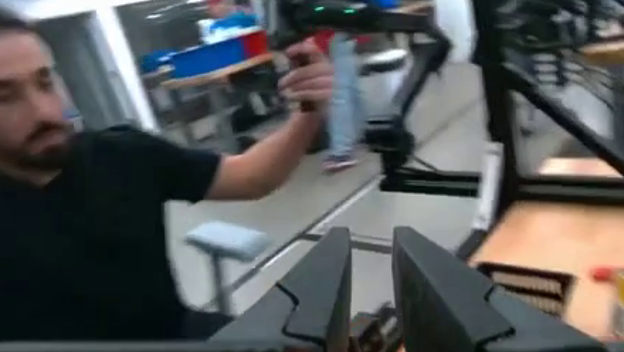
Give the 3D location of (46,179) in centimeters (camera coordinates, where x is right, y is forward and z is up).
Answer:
(-40.3, 71.2, -0.5)

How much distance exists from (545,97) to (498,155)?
11.9cm

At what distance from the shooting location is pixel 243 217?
3.410 meters

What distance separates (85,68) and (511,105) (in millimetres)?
4842

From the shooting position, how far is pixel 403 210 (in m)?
2.820

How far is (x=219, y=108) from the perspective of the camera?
3.656 m

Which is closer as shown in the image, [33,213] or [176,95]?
[33,213]

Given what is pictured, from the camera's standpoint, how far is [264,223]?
125.58 inches

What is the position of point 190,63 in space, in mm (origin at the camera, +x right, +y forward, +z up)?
(-941, 3612, 880)

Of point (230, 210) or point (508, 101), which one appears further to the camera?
point (230, 210)

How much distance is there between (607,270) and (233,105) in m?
3.802

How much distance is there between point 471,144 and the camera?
139.08 inches

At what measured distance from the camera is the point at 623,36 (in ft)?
5.796

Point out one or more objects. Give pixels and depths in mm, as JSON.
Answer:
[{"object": "person", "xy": [67, 229], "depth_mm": 726}]

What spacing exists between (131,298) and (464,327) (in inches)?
32.68

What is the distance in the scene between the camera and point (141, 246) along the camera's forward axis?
807 mm

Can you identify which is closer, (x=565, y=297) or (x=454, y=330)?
(x=454, y=330)

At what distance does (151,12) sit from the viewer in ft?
15.861
